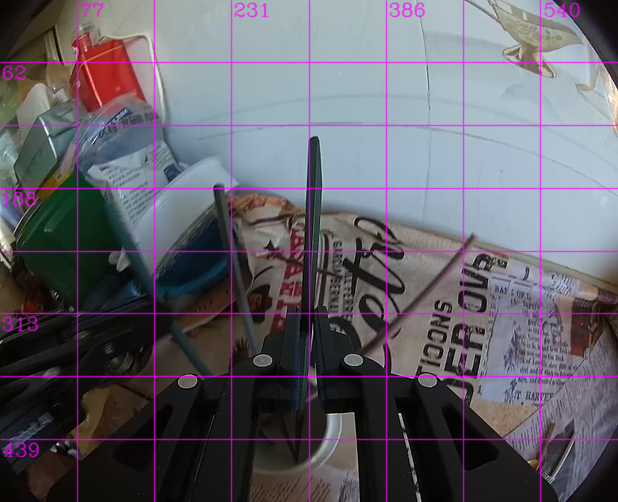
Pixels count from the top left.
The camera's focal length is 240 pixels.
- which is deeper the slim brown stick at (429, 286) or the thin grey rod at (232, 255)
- The slim brown stick
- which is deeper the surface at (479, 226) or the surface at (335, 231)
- The surface at (335, 231)
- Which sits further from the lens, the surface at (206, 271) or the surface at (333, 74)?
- The surface at (206, 271)
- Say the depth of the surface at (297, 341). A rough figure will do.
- 9 cm
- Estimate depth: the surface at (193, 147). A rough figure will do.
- 34 cm
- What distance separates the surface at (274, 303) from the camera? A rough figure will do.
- 30 cm
